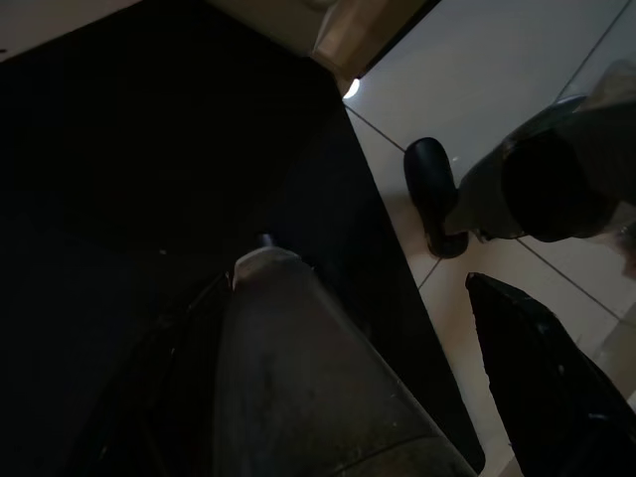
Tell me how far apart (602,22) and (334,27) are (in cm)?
42.5

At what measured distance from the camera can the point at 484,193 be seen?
1.227 feet

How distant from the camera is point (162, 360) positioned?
0.073m

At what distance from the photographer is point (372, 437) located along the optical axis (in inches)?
3.81

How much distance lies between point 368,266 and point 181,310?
0.586 meters

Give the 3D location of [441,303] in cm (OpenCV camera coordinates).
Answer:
(21.2, 10.9, 68.3)

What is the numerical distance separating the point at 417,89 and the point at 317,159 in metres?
0.190

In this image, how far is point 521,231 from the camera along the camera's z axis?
341mm

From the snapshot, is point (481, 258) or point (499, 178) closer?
point (499, 178)

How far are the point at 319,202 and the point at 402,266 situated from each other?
17.8 centimetres

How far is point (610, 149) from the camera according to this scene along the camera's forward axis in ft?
0.751

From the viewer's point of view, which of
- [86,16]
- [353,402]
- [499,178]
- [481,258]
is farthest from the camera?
[481,258]

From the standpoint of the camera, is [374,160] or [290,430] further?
[374,160]

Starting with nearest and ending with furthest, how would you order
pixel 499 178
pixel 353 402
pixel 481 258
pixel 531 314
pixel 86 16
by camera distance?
pixel 531 314
pixel 353 402
pixel 499 178
pixel 86 16
pixel 481 258

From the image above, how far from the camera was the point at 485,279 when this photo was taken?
0.342ft

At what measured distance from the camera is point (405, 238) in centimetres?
65.7

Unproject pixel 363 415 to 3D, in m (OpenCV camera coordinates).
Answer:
(0.012, 0.046, 0.103)

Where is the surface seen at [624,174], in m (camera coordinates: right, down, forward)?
(0.175, -0.038, 0.224)

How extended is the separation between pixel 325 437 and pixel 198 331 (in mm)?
42

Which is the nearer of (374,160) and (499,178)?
(499,178)

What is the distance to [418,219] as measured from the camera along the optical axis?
654 millimetres

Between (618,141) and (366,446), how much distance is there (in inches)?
9.04

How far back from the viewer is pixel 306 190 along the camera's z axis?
62.4 cm
